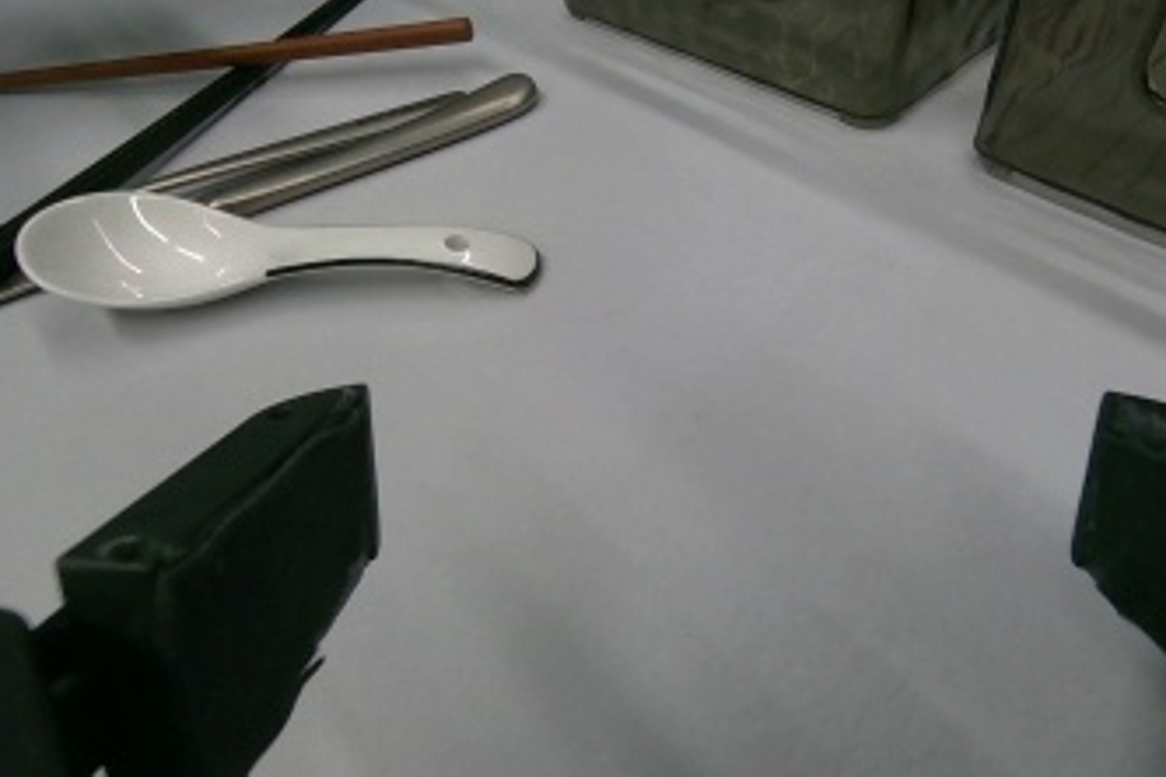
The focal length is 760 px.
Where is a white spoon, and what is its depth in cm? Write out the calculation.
Location: (124, 250)
Endpoints: (19, 250), (533, 250)
Span in the image = 533 - 19 = 514 px
Real span ≈ 13.0 cm
Depth = focal length × real span / span in the image = 760 × 13.0 / 514 = 19.2 cm
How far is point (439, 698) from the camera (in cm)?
12.9
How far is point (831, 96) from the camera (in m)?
0.225
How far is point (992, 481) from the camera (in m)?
0.144
